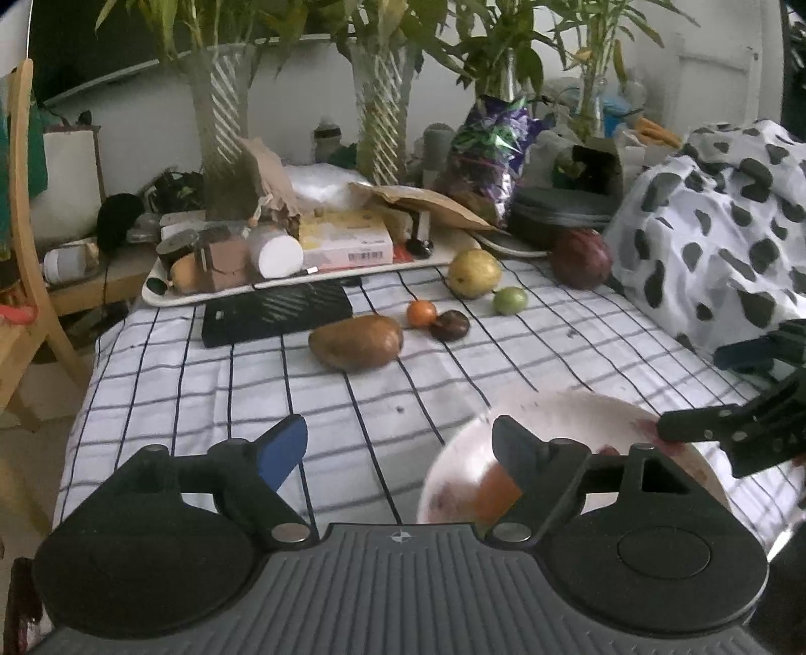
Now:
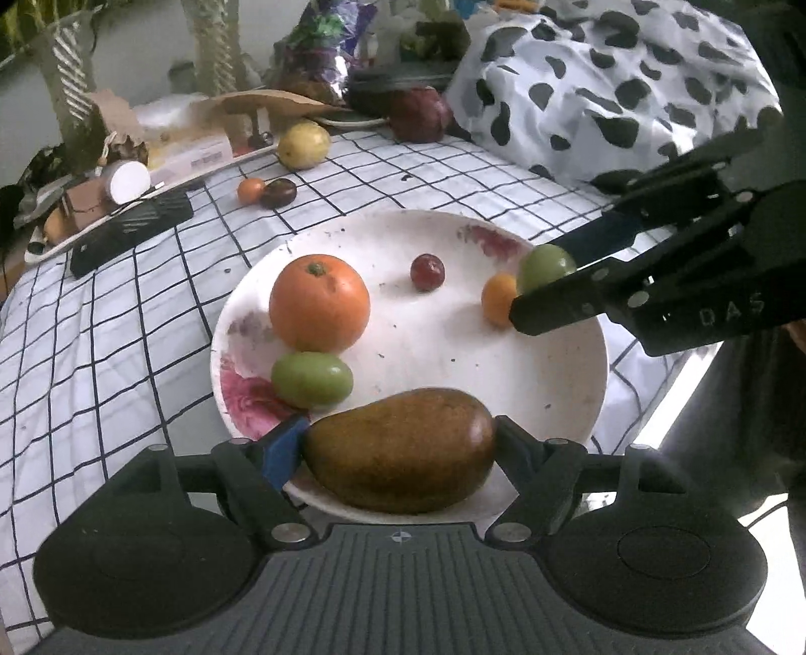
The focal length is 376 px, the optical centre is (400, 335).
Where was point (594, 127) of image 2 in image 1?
[737, 301]
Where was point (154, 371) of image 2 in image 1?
[314, 508]
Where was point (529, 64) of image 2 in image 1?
[680, 216]
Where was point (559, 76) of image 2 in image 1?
[705, 233]
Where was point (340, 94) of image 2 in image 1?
[502, 215]
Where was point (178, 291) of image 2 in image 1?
[341, 417]
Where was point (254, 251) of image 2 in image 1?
[428, 393]
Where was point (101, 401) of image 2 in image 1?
hidden
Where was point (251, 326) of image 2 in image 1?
[446, 500]
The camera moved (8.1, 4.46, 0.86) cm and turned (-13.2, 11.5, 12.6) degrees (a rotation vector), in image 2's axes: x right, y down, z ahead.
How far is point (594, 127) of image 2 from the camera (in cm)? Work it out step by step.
Match in image 1: (737, 301)
Lens distortion: too large to triangulate
Estimated depth: about 33.8 cm
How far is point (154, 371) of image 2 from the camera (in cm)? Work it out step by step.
Match in image 1: (314, 508)
Lens distortion: too large to triangulate
Estimated depth: about 19.7 cm
